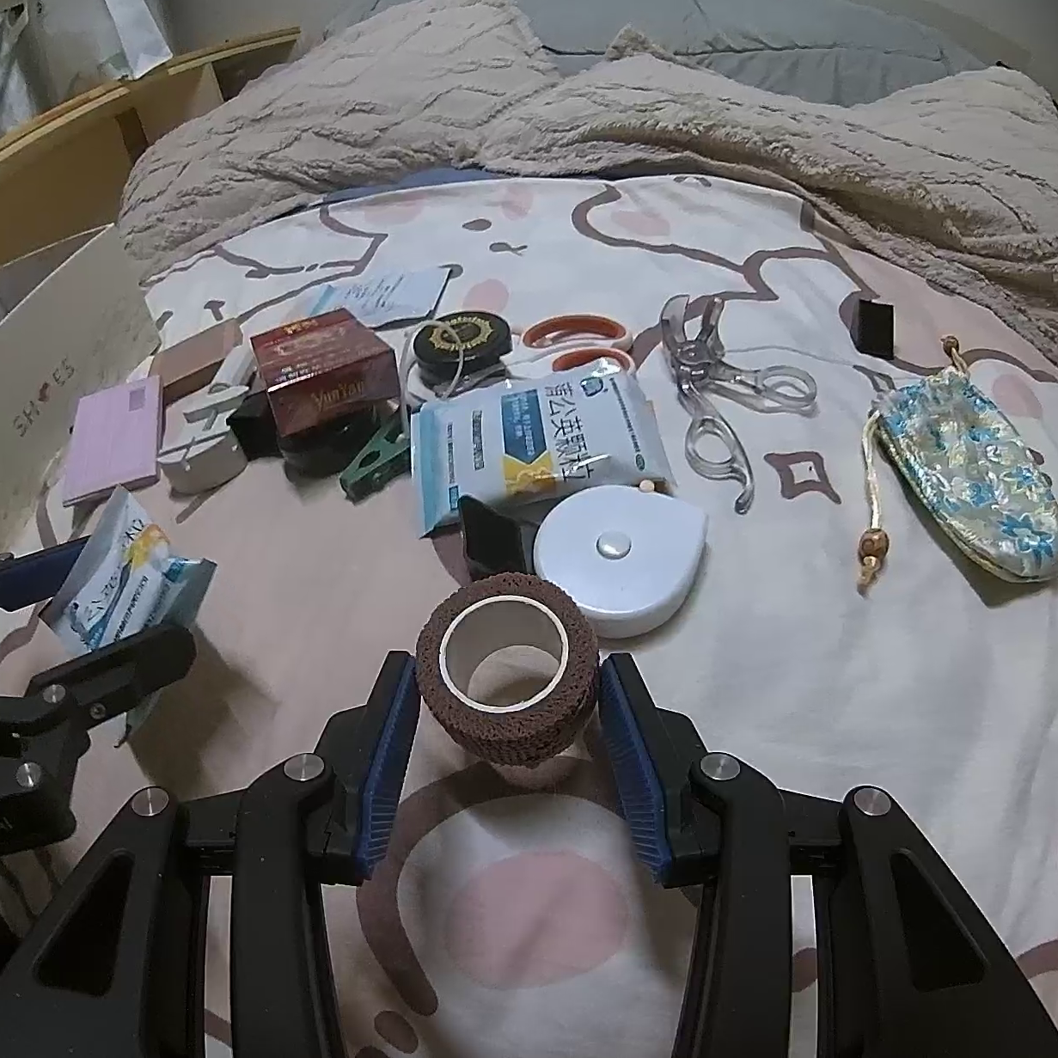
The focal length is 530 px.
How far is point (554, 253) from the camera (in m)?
0.322
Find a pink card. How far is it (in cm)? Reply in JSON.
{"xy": [117, 427], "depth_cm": 25.7}
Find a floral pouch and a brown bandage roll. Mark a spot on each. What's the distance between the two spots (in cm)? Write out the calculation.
Floral pouch: pixel (957, 450), depth ~ 16.8 cm
Brown bandage roll: pixel (508, 609), depth ~ 12.5 cm
Offset across the image ~ 20.2 cm
Depth offset = 16.8 - 12.5 = 4.3 cm
Distance = sqrt(offset across the image**2 + depth offset**2) = sqrt(20.2**2 + 4.3**2) = 20.7 cm
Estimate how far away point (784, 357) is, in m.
0.223
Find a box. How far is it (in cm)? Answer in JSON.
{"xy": [327, 365], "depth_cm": 20.1}
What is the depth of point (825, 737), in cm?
12.6
